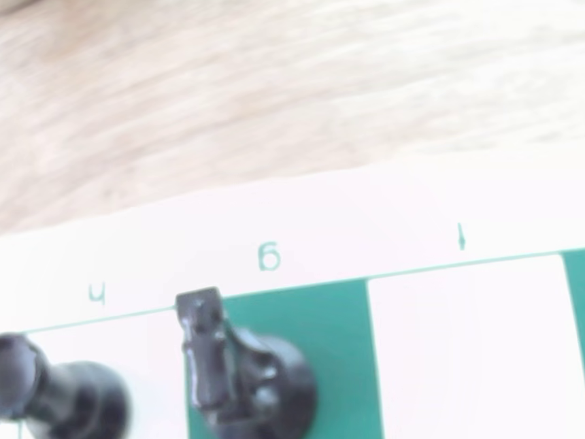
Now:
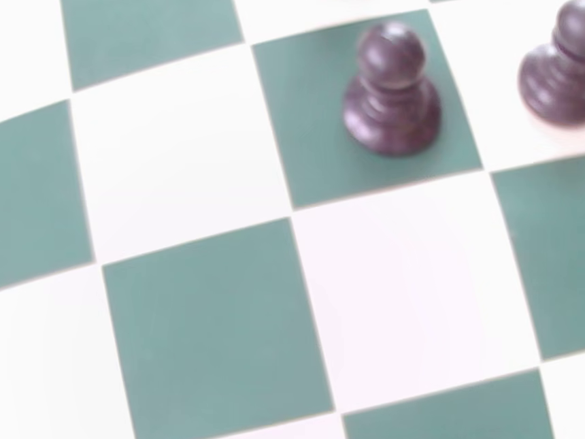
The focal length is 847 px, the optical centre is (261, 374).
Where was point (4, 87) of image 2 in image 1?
[511, 412]
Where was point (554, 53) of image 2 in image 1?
out of view
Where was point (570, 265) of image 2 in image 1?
out of view
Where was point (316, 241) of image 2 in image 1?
out of view
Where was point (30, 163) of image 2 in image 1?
out of view
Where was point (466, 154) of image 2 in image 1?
out of view
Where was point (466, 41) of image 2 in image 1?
out of view
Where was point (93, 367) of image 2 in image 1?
out of view
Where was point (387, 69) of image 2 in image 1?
out of view
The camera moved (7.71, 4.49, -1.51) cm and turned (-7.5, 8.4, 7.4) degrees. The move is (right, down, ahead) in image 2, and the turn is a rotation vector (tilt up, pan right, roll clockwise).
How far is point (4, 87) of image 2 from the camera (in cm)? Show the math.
In image 1: (511, 412)
Lens distortion: too large to triangulate
Depth by eye ≈ 16.3 cm
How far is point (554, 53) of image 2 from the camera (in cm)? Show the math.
In image 1: out of view, so can't triangulate
Depth by eye ≈ 13.8 cm
